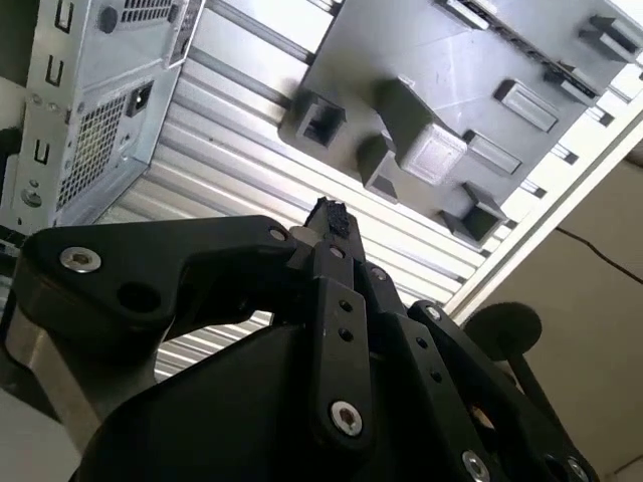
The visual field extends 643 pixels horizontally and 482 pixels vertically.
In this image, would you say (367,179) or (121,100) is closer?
(121,100)

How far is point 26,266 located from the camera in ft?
0.213

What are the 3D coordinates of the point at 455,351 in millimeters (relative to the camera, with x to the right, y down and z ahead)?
(35, 29, 103)

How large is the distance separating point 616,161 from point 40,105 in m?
0.435

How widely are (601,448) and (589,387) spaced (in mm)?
597

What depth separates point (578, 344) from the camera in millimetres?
1675

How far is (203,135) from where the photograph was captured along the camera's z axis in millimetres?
343

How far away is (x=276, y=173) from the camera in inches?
14.30

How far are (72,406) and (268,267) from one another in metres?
0.051

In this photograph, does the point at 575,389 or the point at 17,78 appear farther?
the point at 575,389

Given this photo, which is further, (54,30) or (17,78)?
(17,78)

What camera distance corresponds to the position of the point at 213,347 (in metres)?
0.476

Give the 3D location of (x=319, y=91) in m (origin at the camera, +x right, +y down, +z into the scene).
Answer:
(0.000, -0.120, 0.320)

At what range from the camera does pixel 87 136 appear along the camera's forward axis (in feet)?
0.763

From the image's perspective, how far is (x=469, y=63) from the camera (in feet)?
1.011

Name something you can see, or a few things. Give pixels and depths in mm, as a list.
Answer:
- grey fixture tray (402, 60): 307 mm

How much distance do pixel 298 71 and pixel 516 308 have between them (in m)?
1.487

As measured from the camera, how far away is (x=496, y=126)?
334 millimetres
